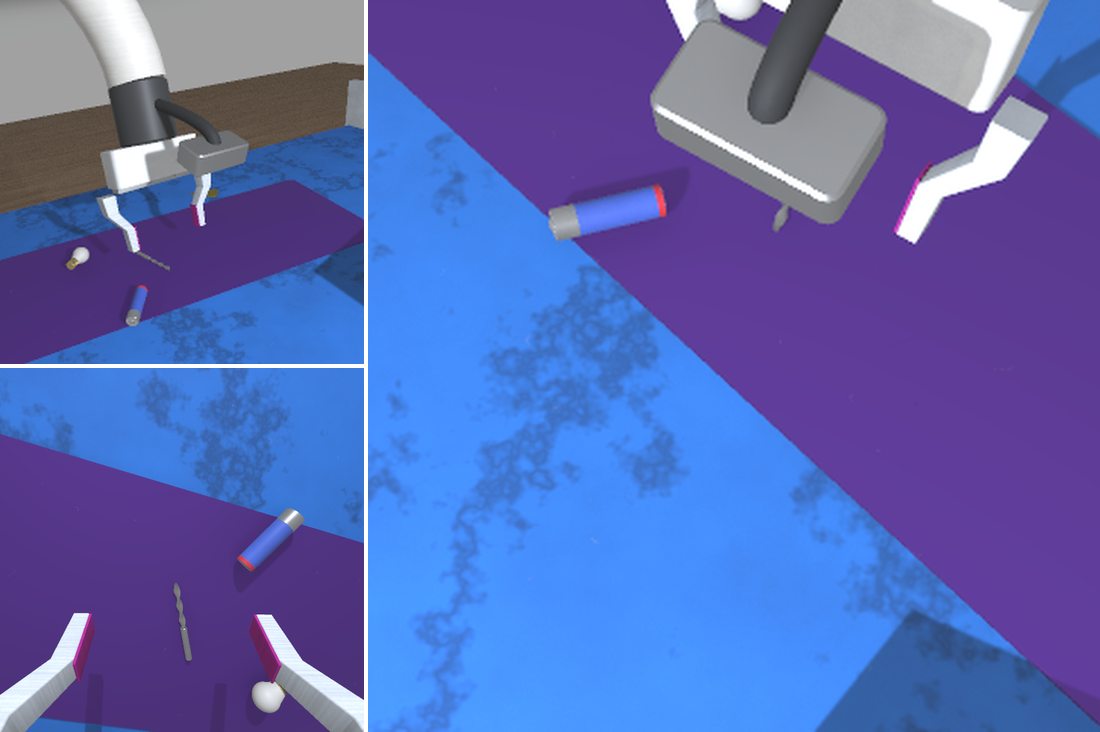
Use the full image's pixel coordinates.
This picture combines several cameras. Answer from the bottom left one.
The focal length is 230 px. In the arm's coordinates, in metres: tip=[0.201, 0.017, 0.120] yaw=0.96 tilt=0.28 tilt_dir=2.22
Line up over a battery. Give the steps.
Battery: at (271, 539)
Going straight down, the gripper lands at: (162, 589)
Gap right in the picture ≈ 0.073 m
Gap up in the picture ≈ 0.041 m
Picture right, in the arm's axes = (cos(yaw), sin(yaw)) = (cos(0.96), sin(0.96)) = (0.574, 0.819)
Picture up, in the arm's axes = (-sin(yaw), cos(yaw)) = (-0.819, 0.574)
Move = gap right * picture right + gap up * picture up = 0.073 * (0.574, 0.819) + 0.041 * (-0.819, 0.574) = (0.008, 0.083) m
Goal = tip + move = (0.201, 0.017) + (0.008, 0.083) = (0.209, 0.100) m
Length of the move = sqrt(0.008^2 + 0.083^2) = 0.083 m
Lined up before the move (within 0.02 m)? 0.083 >= 0.02, so no
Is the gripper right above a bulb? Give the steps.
Bulb: at (267, 696)
Going straight down, the gripper lands at: (162, 589)
Gap right in the picture ≈ 0.086 m
Gap up in the picture ≈ -0.090 m
Picture right, in the arm's axes = (cos(yaw), sin(yaw)) = (cos(0.96), sin(0.96)) = (0.574, 0.819)
Picture up, in the arm's axes = (-sin(yaw), cos(yaw)) = (-0.819, 0.574)
Move = gap right * picture right + gap up * picture up = 0.086 * (0.574, 0.819) + (-0.090) * (-0.819, 0.574) = (0.123, 0.019) m
Goal = tip + move = (0.201, 0.017) + (0.123, 0.019) = (0.324, 0.036) m
Length of the move = sqrt(0.123^2 + 0.019^2) = 0.124 m
Lined up (within 0.02 m)? 0.124 >= 0.02, so no
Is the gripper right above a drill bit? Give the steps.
Drill bit: at (183, 623)
Going straight down, the gripper lands at: (162, 589)
Gap right in the picture ≈ 0.016 m
Gap up in the picture ≈ -0.028 m
Picture right, in the arm's axes = (cos(yaw), sin(yaw)) = (cos(0.96), sin(0.96)) = (0.574, 0.819)
Picture up, in the arm's axes = (-sin(yaw), cos(yaw)) = (-0.819, 0.574)
Move = gap right * picture right + gap up * picture up = 0.016 * (0.574, 0.819) + (-0.028) * (-0.819, 0.574) = (0.032, -0.003) m
Goal = tip + move = (0.201, 0.017) + (0.032, -0.003) = (0.233, 0.014) m
Length of the move = sqrt(0.032^2 + (-0.003)^2) = 0.032 m
Lined up (within 0.02 m)? 0.032 >= 0.02, so no
